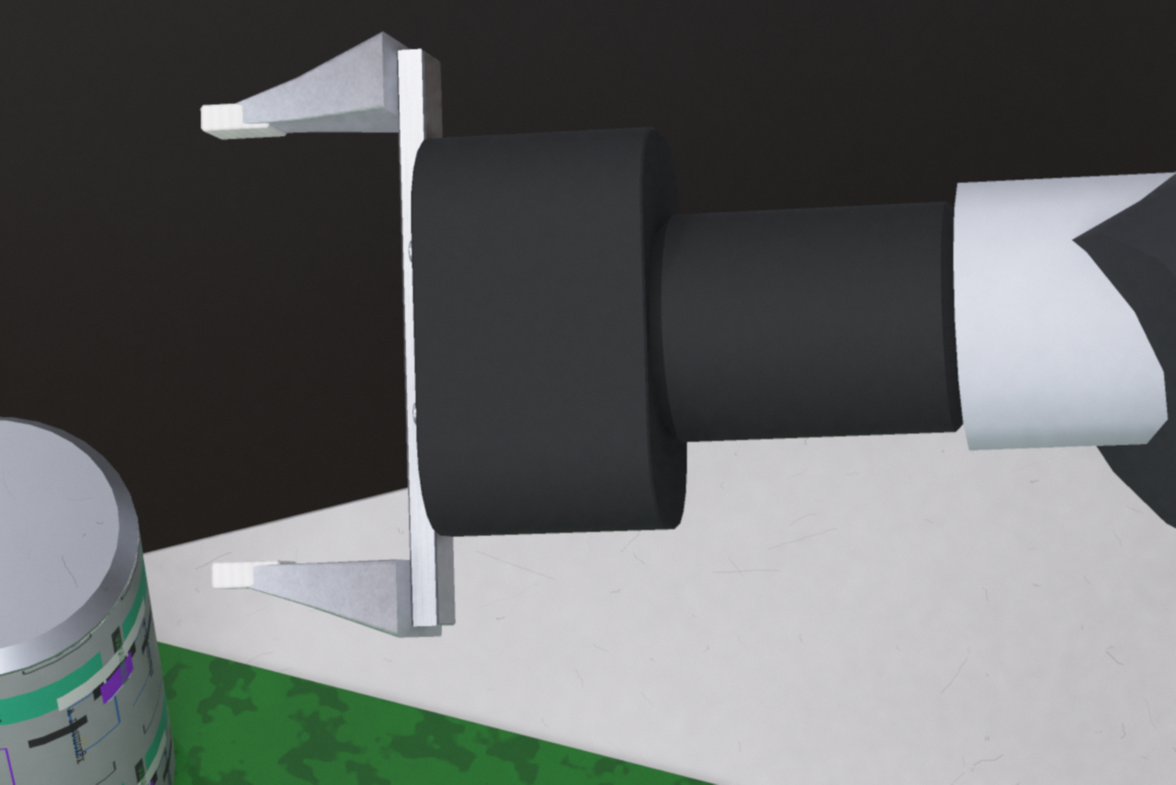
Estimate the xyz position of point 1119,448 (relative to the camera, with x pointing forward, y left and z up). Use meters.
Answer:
(0.802, -0.111, -0.012)

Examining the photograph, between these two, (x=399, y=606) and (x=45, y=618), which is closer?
(x=399, y=606)

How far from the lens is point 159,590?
39.91 inches

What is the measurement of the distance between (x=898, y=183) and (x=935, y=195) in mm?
19

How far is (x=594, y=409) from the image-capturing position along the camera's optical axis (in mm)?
789

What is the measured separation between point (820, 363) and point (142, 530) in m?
0.667

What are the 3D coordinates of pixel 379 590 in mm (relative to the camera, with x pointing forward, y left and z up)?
(802, 44, -41)

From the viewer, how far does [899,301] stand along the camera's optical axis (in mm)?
782

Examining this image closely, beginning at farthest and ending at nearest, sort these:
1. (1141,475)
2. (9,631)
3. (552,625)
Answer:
1. (552,625)
2. (9,631)
3. (1141,475)

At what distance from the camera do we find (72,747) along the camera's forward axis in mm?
904

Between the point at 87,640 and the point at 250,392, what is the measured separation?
497mm

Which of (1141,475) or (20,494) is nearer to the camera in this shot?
(1141,475)

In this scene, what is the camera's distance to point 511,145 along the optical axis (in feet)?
2.635

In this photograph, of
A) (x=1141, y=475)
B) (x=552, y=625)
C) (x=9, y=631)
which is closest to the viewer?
(x=1141, y=475)

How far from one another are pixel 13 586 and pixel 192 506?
53.5 cm

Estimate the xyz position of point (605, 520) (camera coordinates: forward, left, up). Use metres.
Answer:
(0.799, -0.004, -0.027)

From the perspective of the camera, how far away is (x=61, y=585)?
34.62 inches

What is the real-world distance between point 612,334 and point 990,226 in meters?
0.081

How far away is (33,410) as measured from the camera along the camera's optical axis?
134.2cm

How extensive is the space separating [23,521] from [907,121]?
1.799 ft

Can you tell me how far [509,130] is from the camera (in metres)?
1.302

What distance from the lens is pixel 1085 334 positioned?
2.532 feet

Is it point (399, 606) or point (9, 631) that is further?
point (9, 631)
